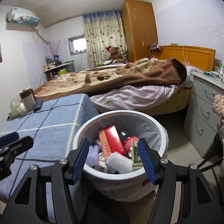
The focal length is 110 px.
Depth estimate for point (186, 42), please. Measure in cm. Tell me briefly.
About 92.2cm from the camera.
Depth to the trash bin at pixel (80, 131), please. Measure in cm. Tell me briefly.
It's about 29.3cm away.
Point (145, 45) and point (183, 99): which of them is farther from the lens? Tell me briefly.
Point (145, 45), it's more distant.
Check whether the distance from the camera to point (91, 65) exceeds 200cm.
yep
